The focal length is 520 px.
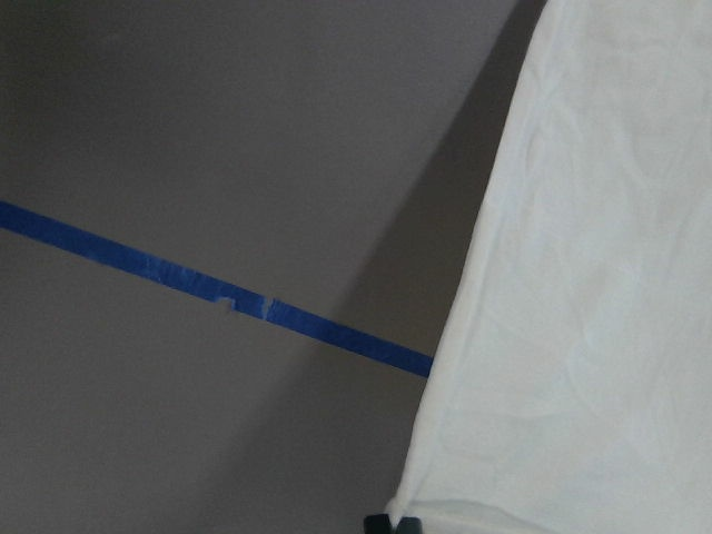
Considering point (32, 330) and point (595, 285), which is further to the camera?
point (595, 285)

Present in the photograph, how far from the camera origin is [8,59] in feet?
0.61

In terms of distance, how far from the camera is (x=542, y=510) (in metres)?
0.23

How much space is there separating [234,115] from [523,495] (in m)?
0.20

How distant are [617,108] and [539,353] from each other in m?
0.11

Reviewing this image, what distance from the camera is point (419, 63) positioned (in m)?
0.21

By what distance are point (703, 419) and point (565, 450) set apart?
7.9 centimetres

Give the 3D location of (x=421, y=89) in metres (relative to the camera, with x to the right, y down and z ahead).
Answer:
(0.026, -0.074, 0.211)

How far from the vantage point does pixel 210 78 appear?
0.20 metres

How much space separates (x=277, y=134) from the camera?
0.673 ft

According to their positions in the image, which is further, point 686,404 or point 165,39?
point 686,404

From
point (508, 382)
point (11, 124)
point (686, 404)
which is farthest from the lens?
point (686, 404)

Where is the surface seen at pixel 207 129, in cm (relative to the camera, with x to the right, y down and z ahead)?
(-5.8, -5.4, 20.1)

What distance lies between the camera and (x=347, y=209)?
0.21 meters

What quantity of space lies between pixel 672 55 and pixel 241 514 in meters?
0.27

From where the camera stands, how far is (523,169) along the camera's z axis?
21.9cm

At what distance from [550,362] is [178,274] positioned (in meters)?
0.16

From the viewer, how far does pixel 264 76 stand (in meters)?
0.20

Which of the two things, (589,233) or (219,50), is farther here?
(589,233)

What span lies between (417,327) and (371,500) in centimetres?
8.2

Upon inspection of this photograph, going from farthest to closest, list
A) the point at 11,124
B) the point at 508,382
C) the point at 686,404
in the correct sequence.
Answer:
the point at 686,404, the point at 508,382, the point at 11,124

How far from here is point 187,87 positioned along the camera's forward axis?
19.7 cm

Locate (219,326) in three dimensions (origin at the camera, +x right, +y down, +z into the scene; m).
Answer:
(-0.056, 0.023, 0.211)
